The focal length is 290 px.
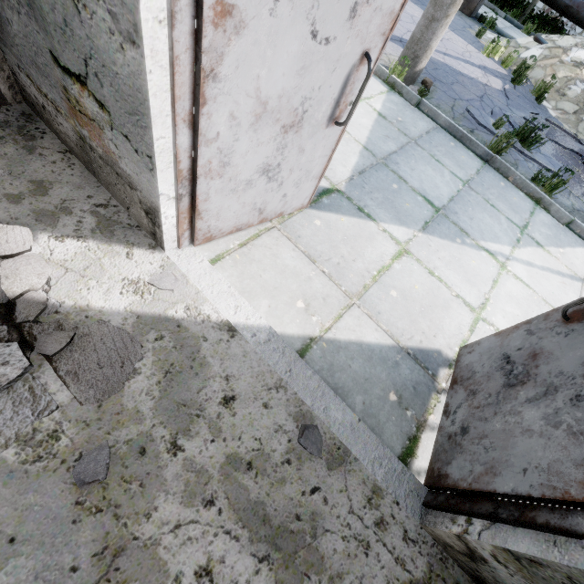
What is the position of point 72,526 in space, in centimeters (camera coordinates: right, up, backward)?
(-99, -106, -132)

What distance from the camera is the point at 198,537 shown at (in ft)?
4.69

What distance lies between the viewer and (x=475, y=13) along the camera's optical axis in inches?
391

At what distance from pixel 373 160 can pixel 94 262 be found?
333 centimetres

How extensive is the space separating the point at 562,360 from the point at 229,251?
2262 millimetres

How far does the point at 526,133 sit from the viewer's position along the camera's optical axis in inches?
210

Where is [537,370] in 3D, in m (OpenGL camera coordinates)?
(1.42, -0.45, -1.68)

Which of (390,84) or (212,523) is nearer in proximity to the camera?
(212,523)

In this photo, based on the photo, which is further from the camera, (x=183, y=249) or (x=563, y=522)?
(x=183, y=249)

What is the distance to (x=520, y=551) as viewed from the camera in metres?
1.22

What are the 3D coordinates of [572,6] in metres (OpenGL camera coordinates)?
(11.31, 11.49, -11.77)

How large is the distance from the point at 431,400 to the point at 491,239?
2492mm

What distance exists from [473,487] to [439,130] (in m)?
5.09

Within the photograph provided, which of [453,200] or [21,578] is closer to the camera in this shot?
[21,578]

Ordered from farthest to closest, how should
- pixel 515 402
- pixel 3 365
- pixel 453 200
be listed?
pixel 453 200
pixel 515 402
pixel 3 365

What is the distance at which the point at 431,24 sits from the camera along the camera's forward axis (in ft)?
15.0

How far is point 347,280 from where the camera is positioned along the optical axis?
2.64m

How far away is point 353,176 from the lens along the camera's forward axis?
344cm

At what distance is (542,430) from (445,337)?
1.28 meters

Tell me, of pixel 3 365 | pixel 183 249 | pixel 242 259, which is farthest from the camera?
pixel 242 259

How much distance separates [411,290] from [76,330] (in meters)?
2.67

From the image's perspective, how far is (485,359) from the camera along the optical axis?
84.0 inches

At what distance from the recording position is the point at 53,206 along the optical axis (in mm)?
2023
